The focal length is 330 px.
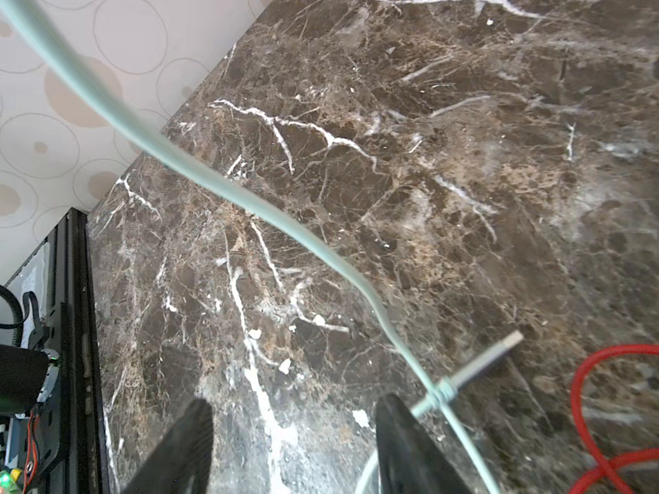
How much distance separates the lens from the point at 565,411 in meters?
0.17

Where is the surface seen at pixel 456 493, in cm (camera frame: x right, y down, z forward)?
(2.3, 4.3, 6.6)

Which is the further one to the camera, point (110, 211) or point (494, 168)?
point (110, 211)

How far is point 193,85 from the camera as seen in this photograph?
0.55 meters

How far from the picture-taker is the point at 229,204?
0.34 m

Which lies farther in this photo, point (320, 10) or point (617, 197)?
point (320, 10)

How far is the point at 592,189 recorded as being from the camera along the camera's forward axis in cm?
19.7

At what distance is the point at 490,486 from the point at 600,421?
0.06 meters

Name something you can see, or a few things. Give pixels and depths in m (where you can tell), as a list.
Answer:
- pale green cable (182, 162)
- metal plug (485, 358): 0.189 m
- red cable (577, 394)

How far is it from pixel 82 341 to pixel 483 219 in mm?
442

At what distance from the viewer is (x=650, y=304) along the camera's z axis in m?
0.17

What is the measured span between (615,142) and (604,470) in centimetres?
15.8

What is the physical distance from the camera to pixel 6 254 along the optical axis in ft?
1.73

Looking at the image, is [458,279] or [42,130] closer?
[458,279]

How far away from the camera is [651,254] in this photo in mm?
176

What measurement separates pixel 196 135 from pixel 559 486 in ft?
1.52

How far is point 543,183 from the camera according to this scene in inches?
8.25

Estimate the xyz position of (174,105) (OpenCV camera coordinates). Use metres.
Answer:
(-0.280, -0.240, 0.550)
